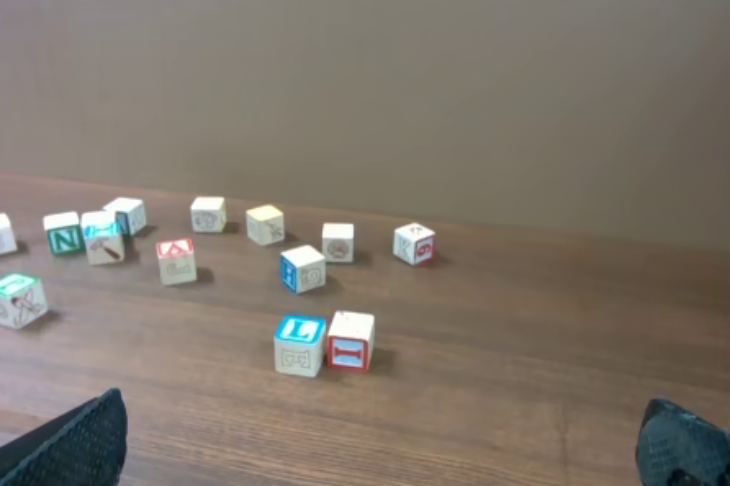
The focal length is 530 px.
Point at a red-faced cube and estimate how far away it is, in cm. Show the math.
Pixel: (349, 347)
Opposite edges: (347, 369), (354, 312)
Span in pixels = sqrt((354 - 347)^2 + (369 - 312)^2) = 57 px
Actual span ≈ 4.1 cm
Depth = focal length * actual span / span in pixels = 530 * 4.1 / 57 = 38.1 cm
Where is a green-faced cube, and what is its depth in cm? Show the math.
Pixel: (63, 228)
Opposite edges: (59, 213), (68, 253)
Span in pixels = sqrt((68 - 59)^2 + (253 - 213)^2) = 41 px
Actual span ≈ 4.1 cm
Depth = focal length * actual span / span in pixels = 530 * 4.1 / 41 = 53.0 cm
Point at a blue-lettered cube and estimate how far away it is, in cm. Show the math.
Pixel: (301, 264)
Opposite edges: (302, 246), (302, 292)
Span in pixels = 292 - 246 = 46 px
Actual span ≈ 4.1 cm
Depth = focal length * actual span / span in pixels = 530 * 4.1 / 46 = 47.2 cm
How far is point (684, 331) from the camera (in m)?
0.45
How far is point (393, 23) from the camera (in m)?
0.55
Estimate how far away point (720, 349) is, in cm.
43.1
